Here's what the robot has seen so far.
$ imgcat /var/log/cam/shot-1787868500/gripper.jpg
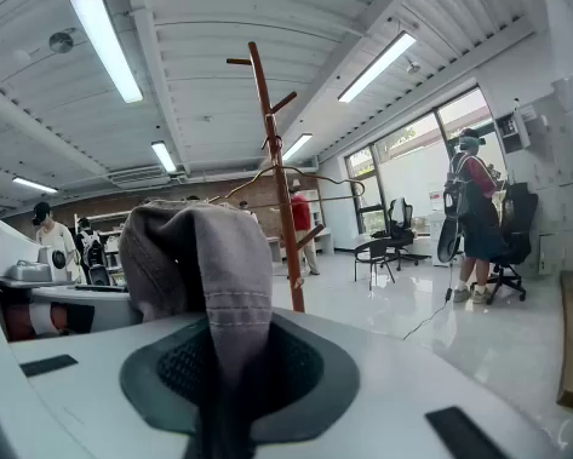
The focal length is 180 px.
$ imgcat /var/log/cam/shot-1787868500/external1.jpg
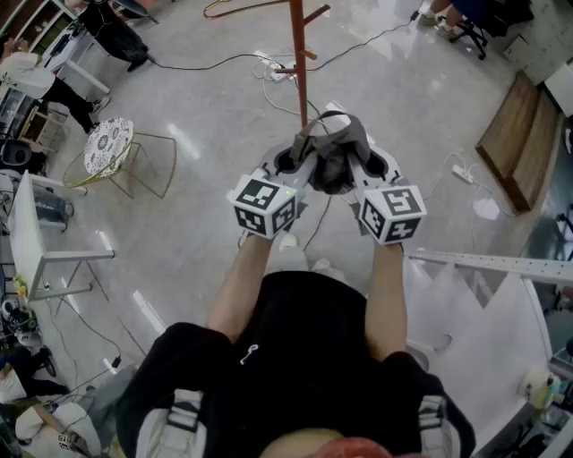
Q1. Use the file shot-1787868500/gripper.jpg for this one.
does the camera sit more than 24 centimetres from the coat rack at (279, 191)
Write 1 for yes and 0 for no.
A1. 1

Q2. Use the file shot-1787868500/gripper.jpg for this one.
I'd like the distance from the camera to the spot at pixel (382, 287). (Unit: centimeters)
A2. 254 centimetres.

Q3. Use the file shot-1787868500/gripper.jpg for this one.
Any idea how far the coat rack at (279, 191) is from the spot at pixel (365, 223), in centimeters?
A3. 475 centimetres.

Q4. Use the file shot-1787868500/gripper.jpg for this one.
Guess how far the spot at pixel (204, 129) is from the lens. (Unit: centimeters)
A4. 268 centimetres.

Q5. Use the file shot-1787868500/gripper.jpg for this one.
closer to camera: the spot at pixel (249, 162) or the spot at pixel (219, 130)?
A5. The spot at pixel (219, 130).

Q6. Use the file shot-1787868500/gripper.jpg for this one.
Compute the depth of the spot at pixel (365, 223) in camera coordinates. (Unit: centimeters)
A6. 475 centimetres.

